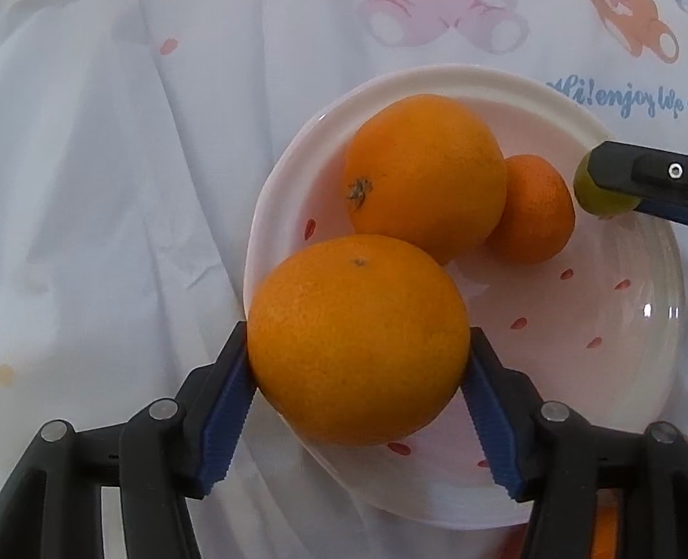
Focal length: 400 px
> At what distance from the camera does the pink plate at (640, 335) appear, in metres? Return JSON.
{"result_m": 0.150}
> Is the small mandarin at (536, 219) out past 0.058 metres from the camera? Return JSON.
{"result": true}
> From where this photo was taken, how far away is the spot at (555, 41), in metres? Return JSON.
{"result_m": 0.184}
> Give the depth of the large orange at (359, 339) relative to the camera. Give it in metres. Return JSON.
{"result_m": 0.086}
